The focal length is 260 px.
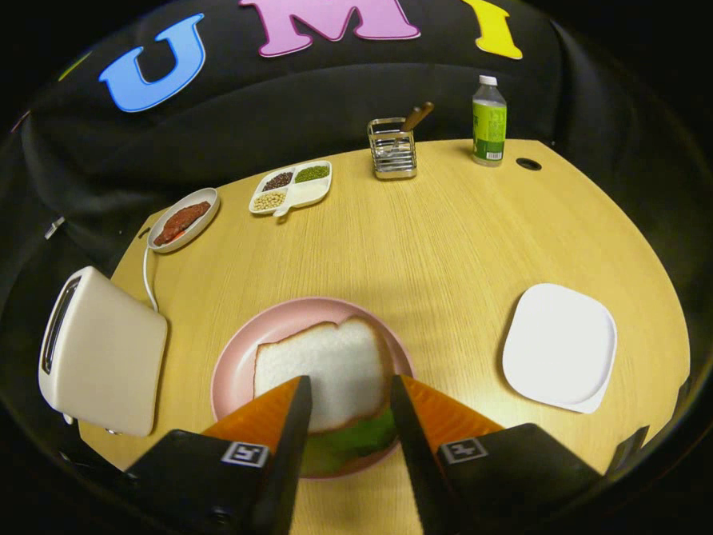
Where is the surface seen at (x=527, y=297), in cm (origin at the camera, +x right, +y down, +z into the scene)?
(17.9, 3.4, 23.2)

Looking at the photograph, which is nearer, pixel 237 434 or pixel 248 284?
pixel 237 434

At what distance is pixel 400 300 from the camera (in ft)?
0.920

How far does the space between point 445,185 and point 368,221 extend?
157mm

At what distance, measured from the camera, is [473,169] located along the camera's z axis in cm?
42.8

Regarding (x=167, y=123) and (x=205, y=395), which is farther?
(x=167, y=123)

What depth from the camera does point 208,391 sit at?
0.234m

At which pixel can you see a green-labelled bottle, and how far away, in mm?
(489,124), 352 mm

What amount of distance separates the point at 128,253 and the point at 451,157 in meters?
0.876

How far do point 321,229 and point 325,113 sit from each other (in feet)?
1.247

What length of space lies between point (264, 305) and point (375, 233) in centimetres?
18.4

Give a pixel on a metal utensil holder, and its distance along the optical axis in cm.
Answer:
(392, 148), 39.7 cm

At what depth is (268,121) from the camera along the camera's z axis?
515 millimetres

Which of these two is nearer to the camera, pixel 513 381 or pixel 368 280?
pixel 513 381

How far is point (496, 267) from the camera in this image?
0.281m

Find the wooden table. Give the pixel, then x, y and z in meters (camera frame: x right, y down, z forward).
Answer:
[441, 243], at (0.109, -0.036, 0.323)

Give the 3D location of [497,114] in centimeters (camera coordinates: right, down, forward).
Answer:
(24.3, -30.5, 32.7)

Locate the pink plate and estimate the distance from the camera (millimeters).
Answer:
(233,364), 230 millimeters

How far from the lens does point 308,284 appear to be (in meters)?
0.320

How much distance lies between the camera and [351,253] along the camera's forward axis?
34.1 centimetres

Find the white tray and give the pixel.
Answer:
[559,346]

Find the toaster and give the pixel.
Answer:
(101, 352)

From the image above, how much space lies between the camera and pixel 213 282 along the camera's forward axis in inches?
14.08
